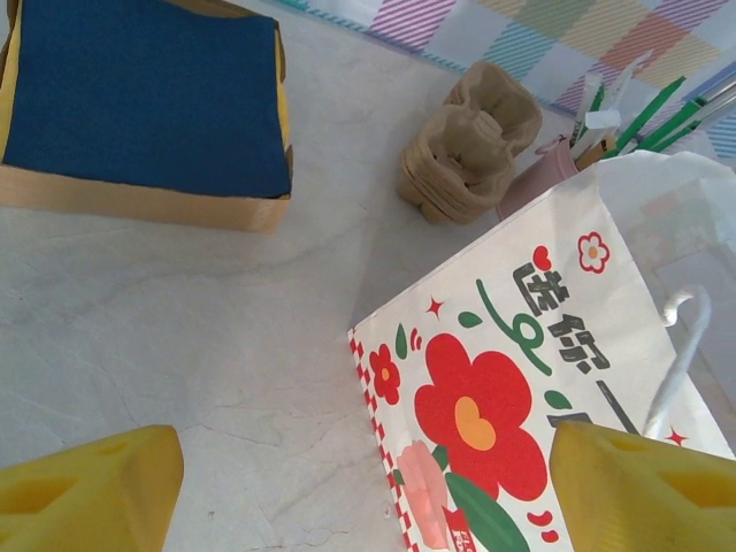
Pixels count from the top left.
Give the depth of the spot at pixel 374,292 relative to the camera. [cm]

The camera is 43.5 cm from the spot at pixel 374,292.

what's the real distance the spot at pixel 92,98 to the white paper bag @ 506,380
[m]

That's roughly 0.361 m.

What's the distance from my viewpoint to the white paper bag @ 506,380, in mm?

The camera is 245 mm from the white paper bag @ 506,380.

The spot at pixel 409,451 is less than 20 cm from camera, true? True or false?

false

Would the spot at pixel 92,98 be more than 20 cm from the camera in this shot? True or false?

true

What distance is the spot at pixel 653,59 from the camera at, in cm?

The camera is 69.4 cm from the spot at pixel 653,59.

